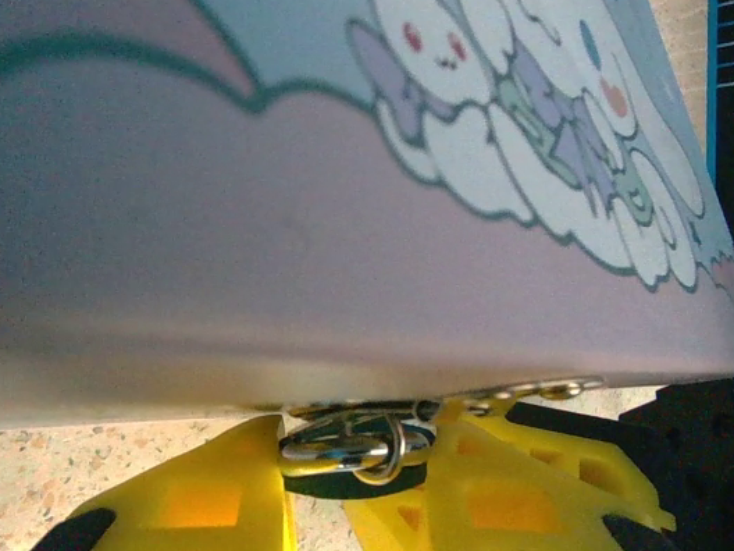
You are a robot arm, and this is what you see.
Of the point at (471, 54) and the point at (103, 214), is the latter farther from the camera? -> No.
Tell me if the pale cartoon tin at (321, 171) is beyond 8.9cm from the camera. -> No.
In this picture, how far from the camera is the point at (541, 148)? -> Roughly 6.6cm.
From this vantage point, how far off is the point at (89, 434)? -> Roughly 12.5cm.
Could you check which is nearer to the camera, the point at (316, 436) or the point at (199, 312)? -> The point at (199, 312).
